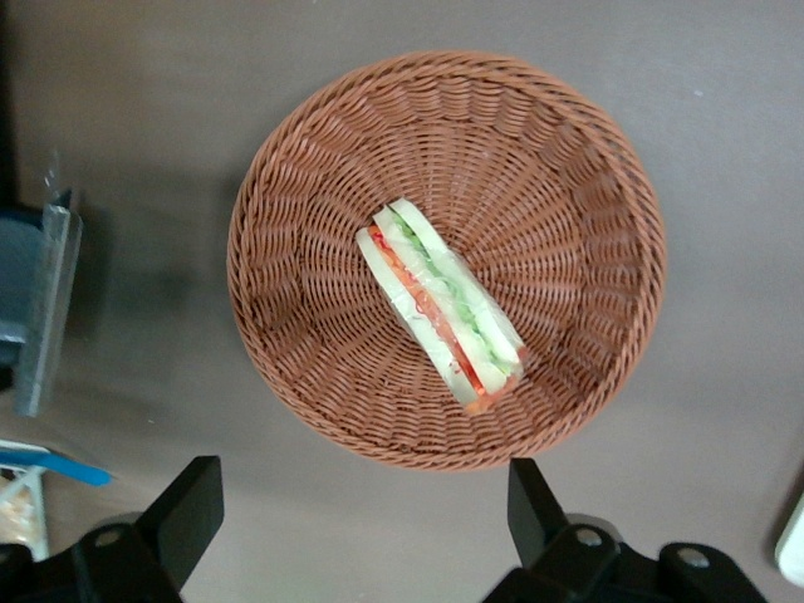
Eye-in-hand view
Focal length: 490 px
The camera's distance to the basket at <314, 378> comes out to 38 cm.
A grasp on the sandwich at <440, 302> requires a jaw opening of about 5 cm.
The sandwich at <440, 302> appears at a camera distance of 29 cm.
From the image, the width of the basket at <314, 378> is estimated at 29 cm.
